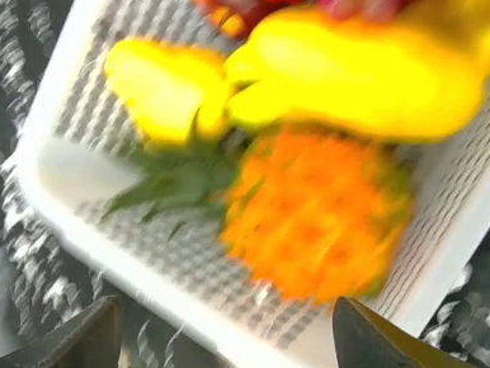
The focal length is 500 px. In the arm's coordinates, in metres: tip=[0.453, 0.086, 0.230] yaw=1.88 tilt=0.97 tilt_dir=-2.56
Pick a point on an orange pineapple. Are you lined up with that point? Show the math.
Orange pineapple: pixel (316, 216)
Where the gripper would land if it went straight down: (317, 291)
Error right in the image ≈ 0.005 m
Error up in the image ≈ 0.038 m
Image right, in the arm's axes = (cos(yaw), sin(yaw)) = (cos(1.88), sin(1.88)) = (-0.304, 0.953)
Image up, in the arm's axes = (-sin(yaw), cos(yaw)) = (-0.953, -0.304)
Move = error right · image right + error up · image up = 0.005 · (-0.304, 0.953) + 0.038 · (-0.953, -0.304) = (-0.038, -0.007) m
Goal = tip + move = (0.453, 0.086) + (-0.038, -0.007) = (0.415, 0.079) m
Distance to move = √((-0.038)² + (-0.007)²) = 0.039 m
Lined up (within 0.02 m)? 0.039 ≥ 0.02, so no
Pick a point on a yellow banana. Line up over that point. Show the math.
Yellow banana: pixel (367, 75)
Where the gripper would land if it went straight down: (317, 291)
Error right in the image ≈ 0.033 m
Error up in the image ≈ 0.103 m
Image right, in the arm's axes = (cos(yaw), sin(yaw)) = (cos(1.88), sin(1.88)) = (-0.304, 0.953)
Image up, in the arm's axes = (-sin(yaw), cos(yaw)) = (-0.953, -0.304)
Move = error right · image right + error up · image up = 0.033 · (-0.304, 0.953) + 0.103 · (-0.953, -0.304) = (-0.108, 0.000) m
Goal = tip + move = (0.453, 0.086) + (-0.108, 0.000) = (0.345, 0.086) m
Distance to move = √((-0.108)² + 0.000²) = 0.108 m
Already lined up (within 0.02 m)? 0.108 ≥ 0.02, so no
